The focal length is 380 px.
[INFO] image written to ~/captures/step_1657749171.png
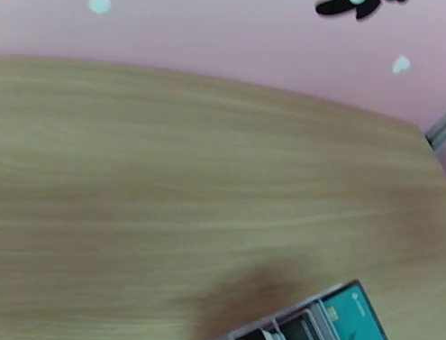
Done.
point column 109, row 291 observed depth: 257 millimeters
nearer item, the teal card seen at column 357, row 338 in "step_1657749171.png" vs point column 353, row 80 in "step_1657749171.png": the teal card seen at column 357, row 338 in "step_1657749171.png"
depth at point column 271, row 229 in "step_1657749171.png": 357 millimeters
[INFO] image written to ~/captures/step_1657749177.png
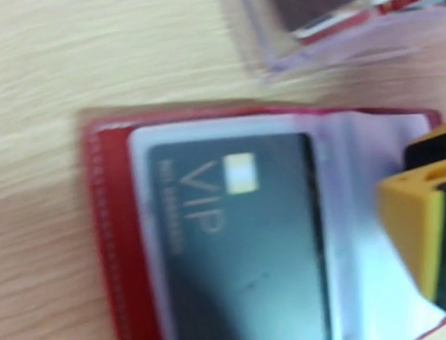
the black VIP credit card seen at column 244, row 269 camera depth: 110 millimeters
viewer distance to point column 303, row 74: 135 millimeters
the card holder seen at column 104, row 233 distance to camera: 101 millimeters
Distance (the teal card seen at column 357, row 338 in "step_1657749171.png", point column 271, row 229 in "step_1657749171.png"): 143 millimeters
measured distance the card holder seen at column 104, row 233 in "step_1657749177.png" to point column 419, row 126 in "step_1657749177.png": 136 millimeters
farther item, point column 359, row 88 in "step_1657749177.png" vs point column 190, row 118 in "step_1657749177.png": point column 359, row 88 in "step_1657749177.png"
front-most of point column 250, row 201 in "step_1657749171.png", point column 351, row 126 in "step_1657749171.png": point column 250, row 201 in "step_1657749171.png"
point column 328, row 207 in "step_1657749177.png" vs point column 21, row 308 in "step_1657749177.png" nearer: point column 21, row 308 in "step_1657749177.png"
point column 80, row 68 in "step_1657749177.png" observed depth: 105 millimeters
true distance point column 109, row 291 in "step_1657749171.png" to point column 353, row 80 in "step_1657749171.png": 457 millimeters
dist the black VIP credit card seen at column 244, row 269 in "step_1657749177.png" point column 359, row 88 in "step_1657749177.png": 87 millimeters
